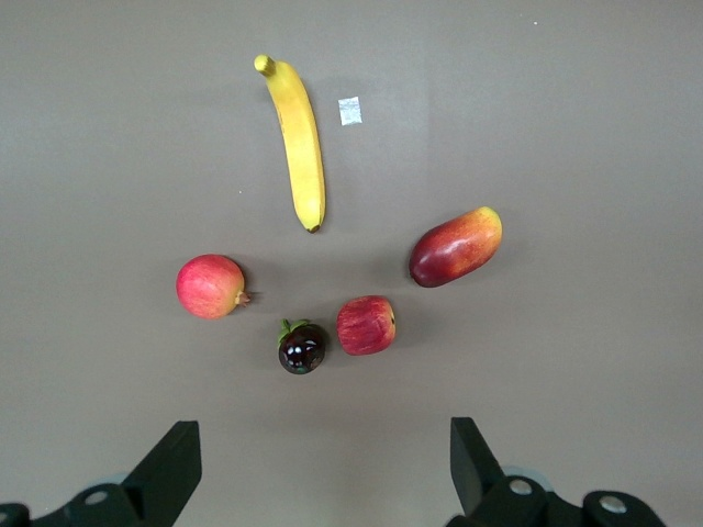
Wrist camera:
(1) As pictured, are the gripper fingers to the right or the left of the dark fruit at [301, 339]?
Solution: right
(2) How should the gripper move sideways to line up with the apple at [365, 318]: to the left or to the right?
Solution: right
(3) Hey, if I nudge the gripper 20 cm forward, are the fingertips going to end up short of the apple? (yes/no)
Solution: Yes
